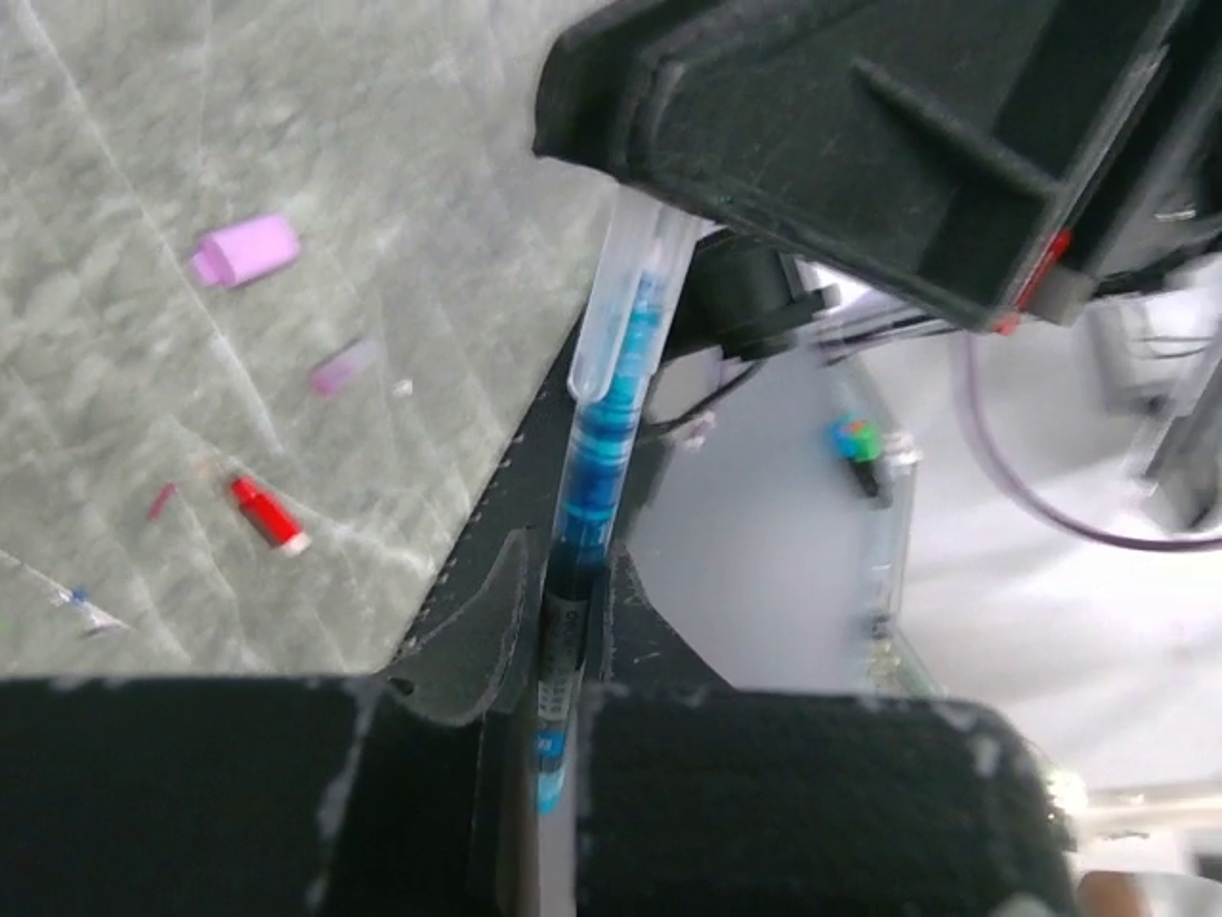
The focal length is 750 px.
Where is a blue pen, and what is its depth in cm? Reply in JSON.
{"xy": [652, 239], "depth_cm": 9.4}
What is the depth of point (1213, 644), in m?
1.228
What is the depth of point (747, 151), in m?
0.081
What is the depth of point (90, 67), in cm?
31.0
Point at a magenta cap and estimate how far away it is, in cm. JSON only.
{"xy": [239, 253], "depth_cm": 32.7}
